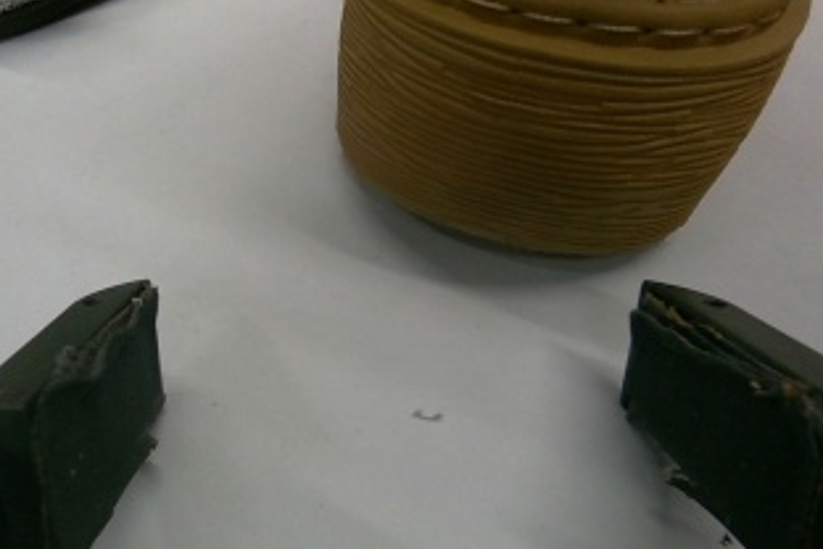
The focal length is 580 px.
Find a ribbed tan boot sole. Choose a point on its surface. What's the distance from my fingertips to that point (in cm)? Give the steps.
Where the fingertips would meet: pixel (387, 312), depth ≈ 11.2 cm
Ribbed tan boot sole: pixel (549, 104), depth ≈ 8.9 cm
Ahead = object depth - fingertip depth = 8.9 - 11.2 = -2.3 cm
Right of the fingertips ≈ 2.4 cm
Down from the fingertips ≈ -3.4 cm
Distance = √(ahead² + right² + down²) = √((-2.3)² + 2.4² + (-3.4)²) = 4.8 cm
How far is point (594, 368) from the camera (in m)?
0.10
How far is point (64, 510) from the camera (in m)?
0.06
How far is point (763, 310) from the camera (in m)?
0.11
